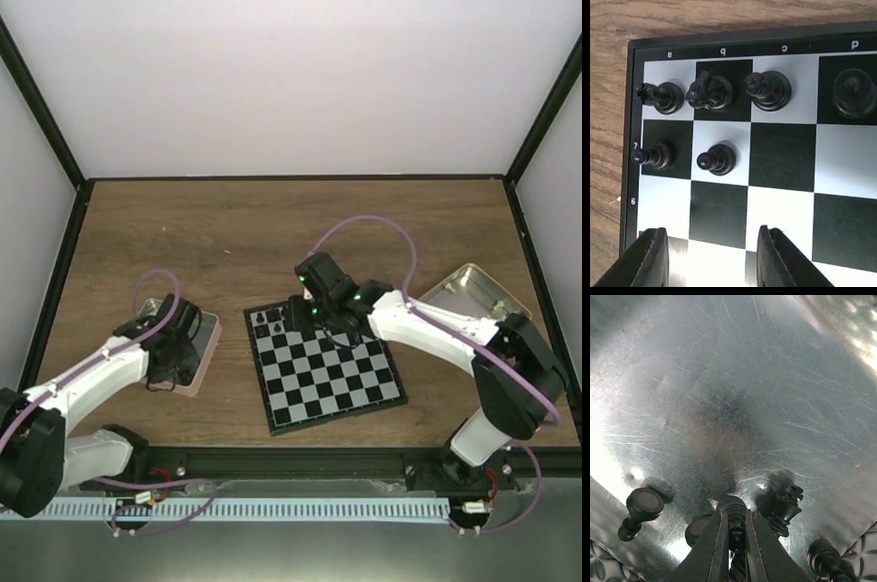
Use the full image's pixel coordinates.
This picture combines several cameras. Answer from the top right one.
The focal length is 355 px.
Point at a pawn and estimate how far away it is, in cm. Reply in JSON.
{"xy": [717, 159], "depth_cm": 17.1}
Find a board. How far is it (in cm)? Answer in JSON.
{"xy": [852, 203], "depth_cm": 15.5}
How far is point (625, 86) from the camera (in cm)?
22.8
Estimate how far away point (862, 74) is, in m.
0.121
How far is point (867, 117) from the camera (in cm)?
15.5
